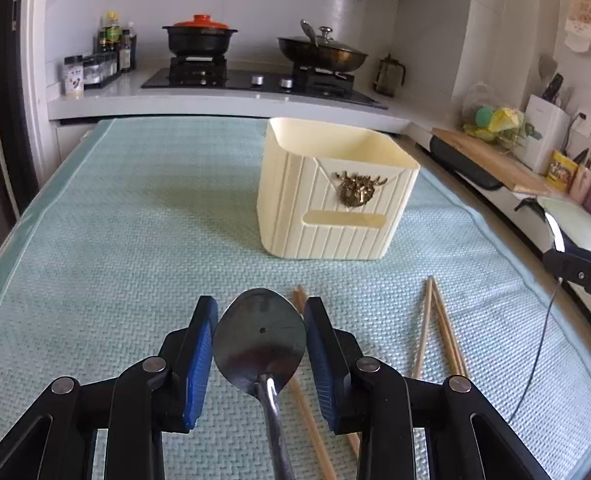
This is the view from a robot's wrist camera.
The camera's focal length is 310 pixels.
| the surface at column 329, row 89 vs the surface at column 24, row 355 closest | The surface at column 24, row 355. |
| the surface at column 313, row 229 vs the surface at column 155, row 49 closest | The surface at column 313, row 229. |
| the surface at column 421, row 391 vs the surface at column 35, row 4 closest | The surface at column 421, row 391. |
| spatial distance the surface at column 331, row 265 to the surface at column 421, row 391 | 28.4 cm. |
| camera depth of the surface at column 331, row 265 | 35.9 cm. |
| the surface at column 313, row 229 to the surface at column 329, row 89 straight line | 80.9 cm. |
| the surface at column 155, row 49 distance from the surface at column 24, row 355 | 125.5 cm. |
